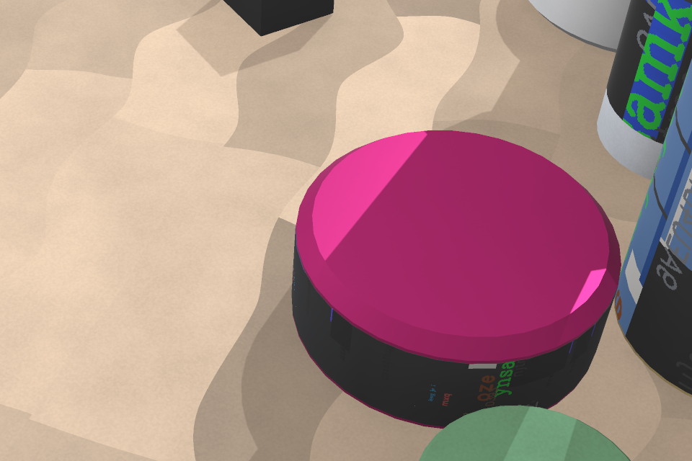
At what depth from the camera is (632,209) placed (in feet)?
1.20

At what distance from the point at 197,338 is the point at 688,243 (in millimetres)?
129

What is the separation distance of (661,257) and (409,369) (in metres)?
0.07

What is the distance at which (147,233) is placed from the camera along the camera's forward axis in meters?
0.34

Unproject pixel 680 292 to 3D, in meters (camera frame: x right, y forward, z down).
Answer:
(0.083, 0.294, 0.015)

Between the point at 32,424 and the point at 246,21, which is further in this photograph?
the point at 246,21

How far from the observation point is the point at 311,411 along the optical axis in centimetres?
30.2

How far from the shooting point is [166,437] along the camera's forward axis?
293 millimetres

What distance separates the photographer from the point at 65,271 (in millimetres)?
330

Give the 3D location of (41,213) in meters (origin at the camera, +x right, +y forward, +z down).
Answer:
(-0.090, 0.347, -0.005)

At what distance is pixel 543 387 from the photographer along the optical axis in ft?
0.96

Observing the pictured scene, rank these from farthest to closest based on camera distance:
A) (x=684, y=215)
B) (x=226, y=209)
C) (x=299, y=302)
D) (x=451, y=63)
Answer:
(x=451, y=63) > (x=226, y=209) > (x=299, y=302) > (x=684, y=215)

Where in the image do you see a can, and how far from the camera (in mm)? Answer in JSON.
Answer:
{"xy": [451, 276], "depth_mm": 291}

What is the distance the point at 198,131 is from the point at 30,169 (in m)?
0.05

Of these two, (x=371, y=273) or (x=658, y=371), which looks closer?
(x=371, y=273)

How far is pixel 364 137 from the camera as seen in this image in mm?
383

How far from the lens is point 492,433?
265 millimetres

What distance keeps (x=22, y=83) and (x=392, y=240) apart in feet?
0.52
